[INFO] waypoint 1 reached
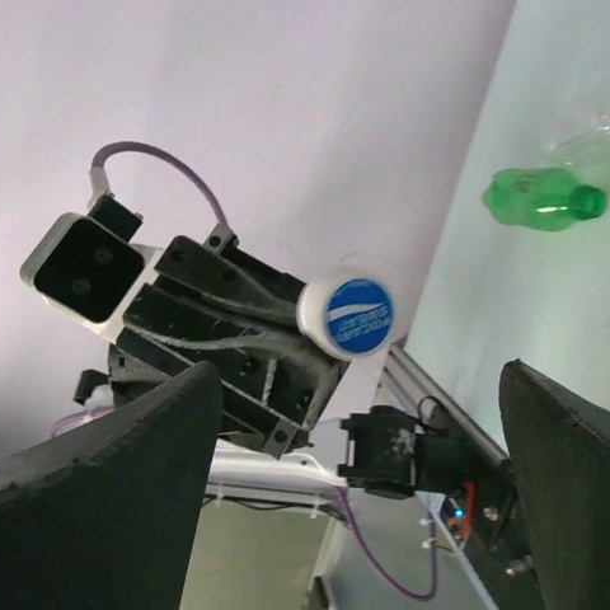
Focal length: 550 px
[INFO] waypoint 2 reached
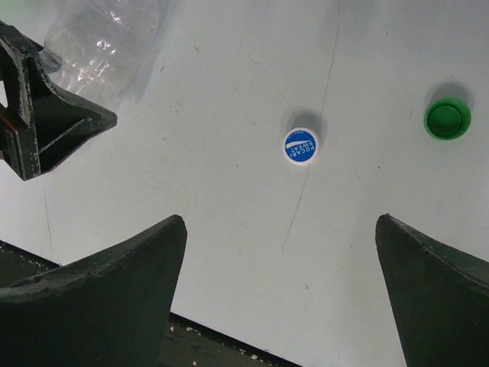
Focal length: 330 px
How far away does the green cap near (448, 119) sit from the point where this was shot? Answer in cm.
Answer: 24.2 cm
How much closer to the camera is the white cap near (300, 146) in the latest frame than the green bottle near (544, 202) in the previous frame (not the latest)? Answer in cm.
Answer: 25.4 cm
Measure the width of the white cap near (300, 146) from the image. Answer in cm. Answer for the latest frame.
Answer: 2.5 cm
